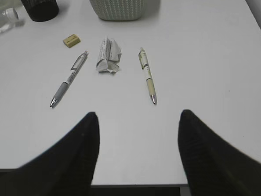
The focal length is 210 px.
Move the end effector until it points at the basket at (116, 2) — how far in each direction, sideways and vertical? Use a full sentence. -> To aim the arm at the basket at (116, 2), jog it 0.042m left and 0.034m up.
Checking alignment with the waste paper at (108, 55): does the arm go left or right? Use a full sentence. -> Relative to the end effector, the waste paper at (108, 55) falls on the left.
